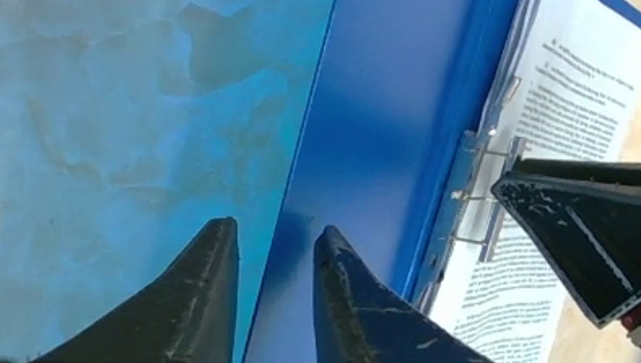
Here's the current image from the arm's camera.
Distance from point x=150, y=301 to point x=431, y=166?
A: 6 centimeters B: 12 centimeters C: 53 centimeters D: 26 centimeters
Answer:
D
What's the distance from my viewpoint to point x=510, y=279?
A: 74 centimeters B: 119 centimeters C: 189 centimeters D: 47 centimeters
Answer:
D
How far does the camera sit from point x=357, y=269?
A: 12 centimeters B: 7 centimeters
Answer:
A
